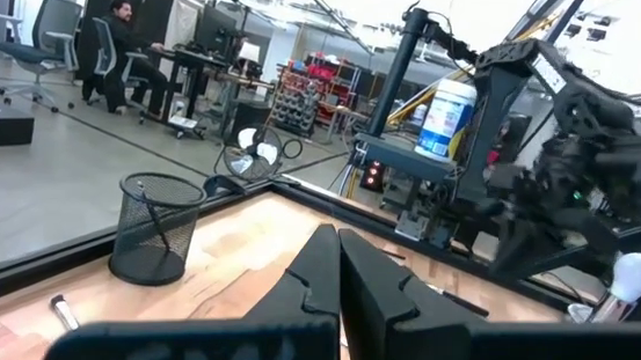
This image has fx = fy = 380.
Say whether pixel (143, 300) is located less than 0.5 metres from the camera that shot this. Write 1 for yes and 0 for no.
1
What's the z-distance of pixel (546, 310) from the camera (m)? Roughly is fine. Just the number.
0.51
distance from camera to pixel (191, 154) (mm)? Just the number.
2722
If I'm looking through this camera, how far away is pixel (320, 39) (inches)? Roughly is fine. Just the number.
150
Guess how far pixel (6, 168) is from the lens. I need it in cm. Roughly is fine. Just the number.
185
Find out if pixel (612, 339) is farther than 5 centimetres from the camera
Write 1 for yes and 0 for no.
0
